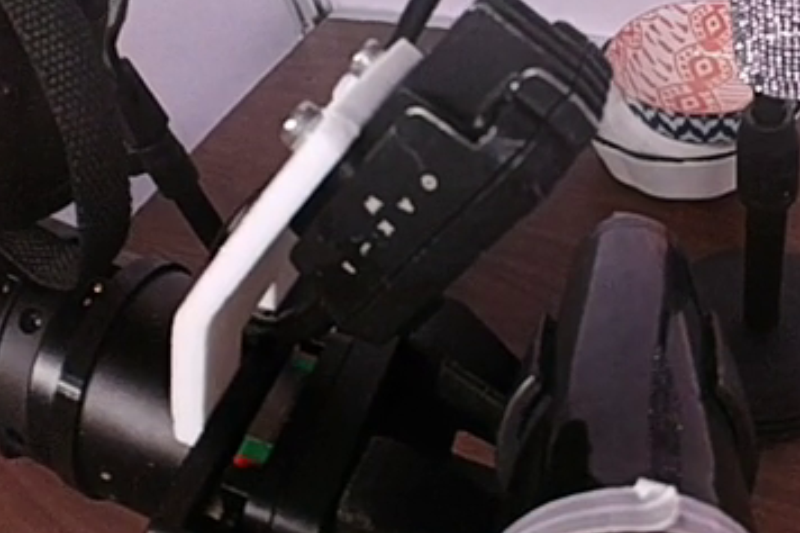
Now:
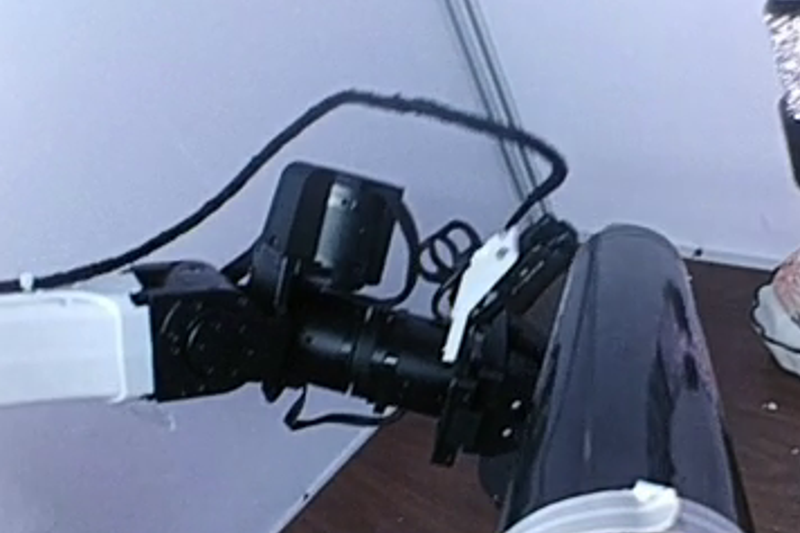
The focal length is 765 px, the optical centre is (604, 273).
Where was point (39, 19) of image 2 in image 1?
out of view
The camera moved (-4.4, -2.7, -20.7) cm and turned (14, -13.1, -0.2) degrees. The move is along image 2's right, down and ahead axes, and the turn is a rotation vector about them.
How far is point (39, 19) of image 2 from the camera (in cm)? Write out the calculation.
Match in image 1: out of view, so can't triangulate
Depth ≈ 47.2 cm
